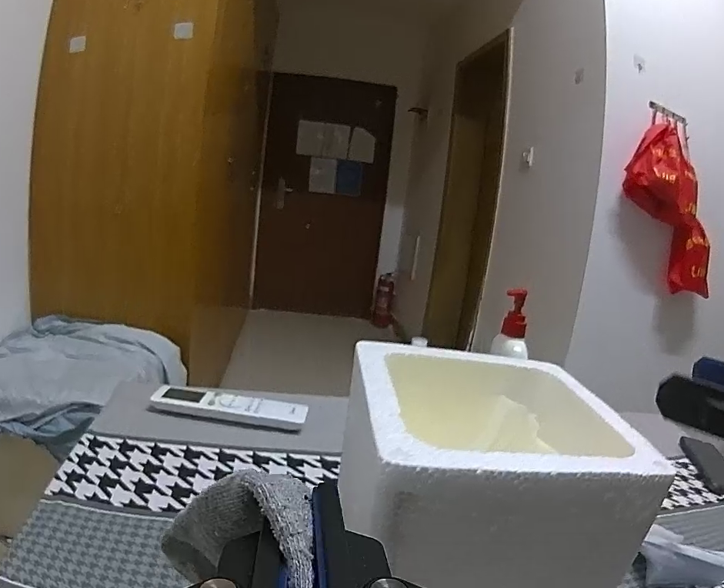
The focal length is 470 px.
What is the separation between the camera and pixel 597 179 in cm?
144.3

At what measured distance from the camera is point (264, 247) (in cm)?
392.7

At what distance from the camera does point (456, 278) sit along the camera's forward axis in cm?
298.6

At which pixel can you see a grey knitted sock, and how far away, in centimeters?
(243, 517), 9.4 centimeters

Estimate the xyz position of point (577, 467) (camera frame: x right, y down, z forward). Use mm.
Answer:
(107, 78, 201)

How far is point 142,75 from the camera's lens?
1.257 m

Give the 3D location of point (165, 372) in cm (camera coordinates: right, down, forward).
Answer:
(-58.8, 22.4, 132.0)

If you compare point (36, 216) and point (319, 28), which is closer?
point (36, 216)

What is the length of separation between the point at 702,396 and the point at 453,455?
0.113 meters

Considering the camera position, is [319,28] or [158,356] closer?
[158,356]

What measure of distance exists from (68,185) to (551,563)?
1.577 metres

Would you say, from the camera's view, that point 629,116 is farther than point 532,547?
Yes

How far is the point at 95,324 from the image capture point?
1.386 meters

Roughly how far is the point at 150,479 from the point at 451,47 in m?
3.341

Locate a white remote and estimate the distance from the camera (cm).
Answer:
(231, 407), 53.3 cm

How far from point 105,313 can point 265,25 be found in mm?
2181

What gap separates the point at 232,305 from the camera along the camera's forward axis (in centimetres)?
267.5

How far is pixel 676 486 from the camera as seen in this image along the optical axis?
50.1 cm

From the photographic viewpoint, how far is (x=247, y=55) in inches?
81.20

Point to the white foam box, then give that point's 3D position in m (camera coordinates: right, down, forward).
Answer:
(482, 509), at (0.057, 0.096, 0.196)
